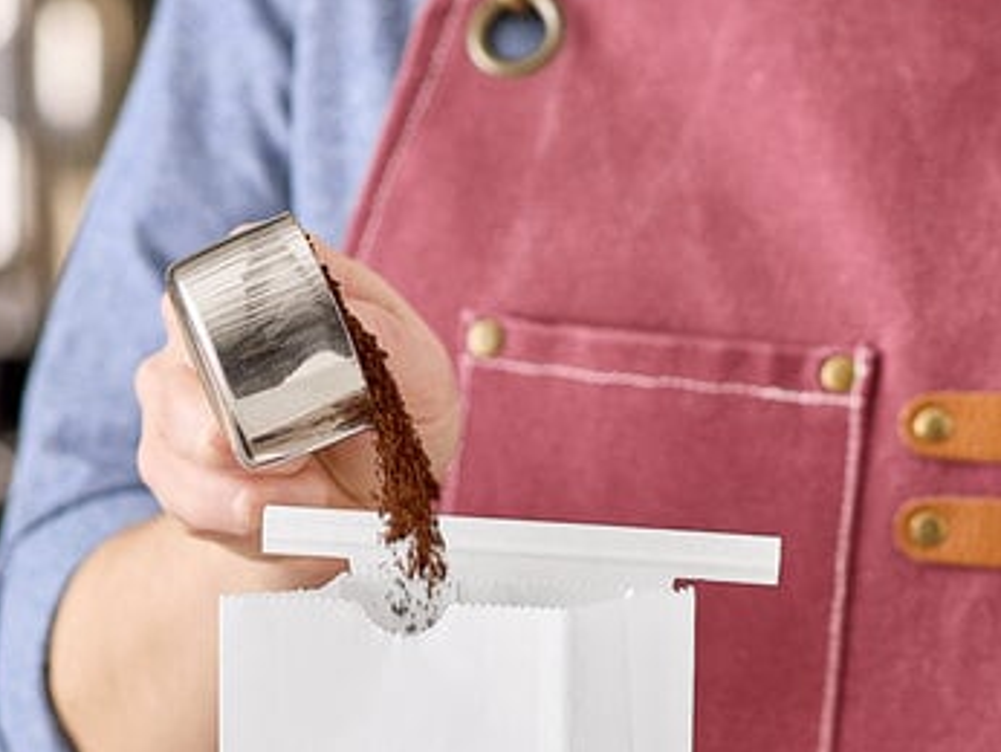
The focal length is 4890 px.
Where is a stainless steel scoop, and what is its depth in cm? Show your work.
Pixel: (270, 342)
Endpoints: (229, 238), (311, 452)
Apparent span = sqrt((311 - 229)^2 + (452 - 238)^2) = 229 px
Actual span: about 5.7 cm
Depth = focal length * actual span / apparent span = 4890 * 5.7 / 229 = 121.7 cm
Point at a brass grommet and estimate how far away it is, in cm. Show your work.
Pixel: (501, 13)
Endpoints: (473, 62), (556, 4)
Apparent span = sqrt((556 - 473)^2 + (62 - 4)^2) = 101 px
Actual span: about 3.4 cm
Depth = focal length * actual span / apparent span = 4890 * 3.4 / 101 = 164.6 cm
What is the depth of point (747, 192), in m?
1.633
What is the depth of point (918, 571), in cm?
161.9
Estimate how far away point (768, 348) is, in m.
1.621
